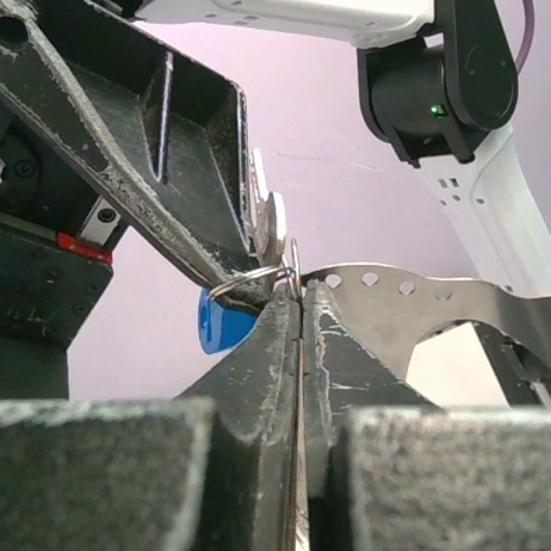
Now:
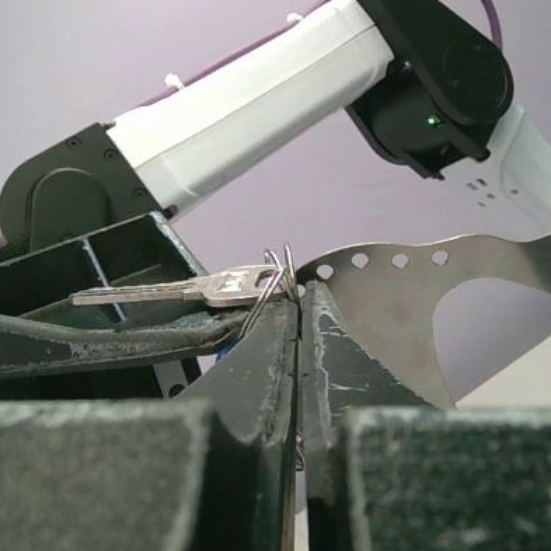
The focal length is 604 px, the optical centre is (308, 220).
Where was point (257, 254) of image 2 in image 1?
hidden
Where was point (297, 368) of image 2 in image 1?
on the gripper
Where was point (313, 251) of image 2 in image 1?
hidden
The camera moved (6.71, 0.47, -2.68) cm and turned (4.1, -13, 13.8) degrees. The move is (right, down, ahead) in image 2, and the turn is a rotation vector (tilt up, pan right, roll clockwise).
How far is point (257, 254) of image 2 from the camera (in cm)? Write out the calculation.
Match in image 1: hidden, so can't triangulate
Estimated depth ≈ 86.4 cm
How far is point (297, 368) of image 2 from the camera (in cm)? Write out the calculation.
Match in image 1: it moves with the camera, so can't triangulate
Estimated depth ≈ 9.6 cm
